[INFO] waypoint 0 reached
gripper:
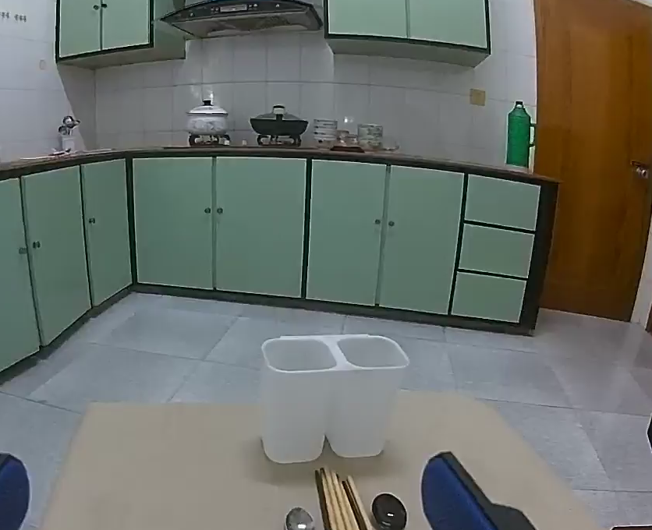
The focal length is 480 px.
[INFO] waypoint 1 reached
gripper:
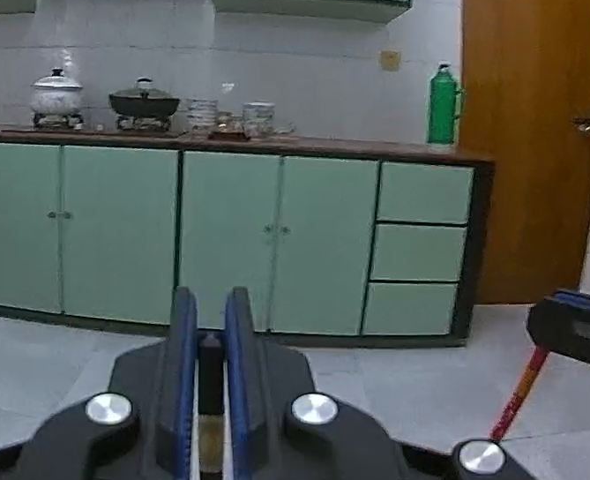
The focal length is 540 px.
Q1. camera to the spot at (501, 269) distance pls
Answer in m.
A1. about 2.71 m

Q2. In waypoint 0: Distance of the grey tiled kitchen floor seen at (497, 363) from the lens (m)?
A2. about 1.96 m

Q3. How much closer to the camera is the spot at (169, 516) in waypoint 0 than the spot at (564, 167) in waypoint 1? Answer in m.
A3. 2.22 m

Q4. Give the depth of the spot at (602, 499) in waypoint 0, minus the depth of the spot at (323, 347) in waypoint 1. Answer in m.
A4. -1.00 m

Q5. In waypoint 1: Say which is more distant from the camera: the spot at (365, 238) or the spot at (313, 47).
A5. the spot at (313, 47)

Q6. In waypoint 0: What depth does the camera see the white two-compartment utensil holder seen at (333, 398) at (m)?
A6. about 0.48 m

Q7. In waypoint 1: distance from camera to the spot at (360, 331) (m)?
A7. about 2.14 m

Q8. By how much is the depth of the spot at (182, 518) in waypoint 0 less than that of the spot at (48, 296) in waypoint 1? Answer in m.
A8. 1.66 m

